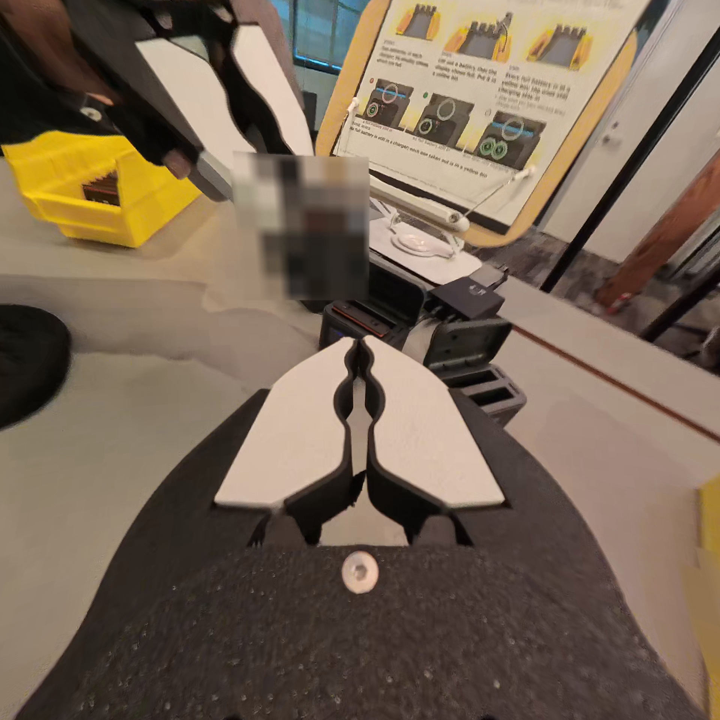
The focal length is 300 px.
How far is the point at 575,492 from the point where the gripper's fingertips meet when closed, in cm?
23.8

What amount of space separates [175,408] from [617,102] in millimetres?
4164

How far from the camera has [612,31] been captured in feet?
0.97

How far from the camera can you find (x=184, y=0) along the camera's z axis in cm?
13.0

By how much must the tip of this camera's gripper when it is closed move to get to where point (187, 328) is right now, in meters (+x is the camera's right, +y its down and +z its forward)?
(-0.168, -0.022, 0.150)

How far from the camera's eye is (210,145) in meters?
0.14

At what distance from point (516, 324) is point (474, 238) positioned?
0.14 m

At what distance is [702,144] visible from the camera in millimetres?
2473

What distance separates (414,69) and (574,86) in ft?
0.62

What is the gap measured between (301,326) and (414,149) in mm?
280

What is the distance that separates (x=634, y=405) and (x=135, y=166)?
0.62 metres

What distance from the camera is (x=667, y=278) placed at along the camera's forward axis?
3.10m

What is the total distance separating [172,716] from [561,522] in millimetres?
68

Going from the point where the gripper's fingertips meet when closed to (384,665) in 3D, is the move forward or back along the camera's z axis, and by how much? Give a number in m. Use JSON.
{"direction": "back", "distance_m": 0.104}

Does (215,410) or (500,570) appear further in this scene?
(215,410)

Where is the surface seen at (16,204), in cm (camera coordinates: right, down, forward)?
(-44.3, -20.0, 38.9)

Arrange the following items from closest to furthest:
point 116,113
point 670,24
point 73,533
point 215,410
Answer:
point 116,113 < point 73,533 < point 215,410 < point 670,24

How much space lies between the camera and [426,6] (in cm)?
37.2

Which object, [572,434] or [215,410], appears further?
[572,434]

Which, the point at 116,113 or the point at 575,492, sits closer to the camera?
the point at 116,113

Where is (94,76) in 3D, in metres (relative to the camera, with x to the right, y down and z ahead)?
(-0.138, -0.147, 0.157)

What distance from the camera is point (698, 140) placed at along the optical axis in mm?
2479

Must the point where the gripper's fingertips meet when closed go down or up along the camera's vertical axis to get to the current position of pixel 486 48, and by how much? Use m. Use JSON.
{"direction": "up", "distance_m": 0.349}

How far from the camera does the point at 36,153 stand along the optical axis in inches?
12.57

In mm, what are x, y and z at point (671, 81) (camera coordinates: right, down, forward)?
(2528, -2258, 2449)

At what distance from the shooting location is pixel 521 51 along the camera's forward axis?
1.088 feet

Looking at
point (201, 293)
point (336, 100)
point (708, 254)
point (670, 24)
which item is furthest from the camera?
point (708, 254)
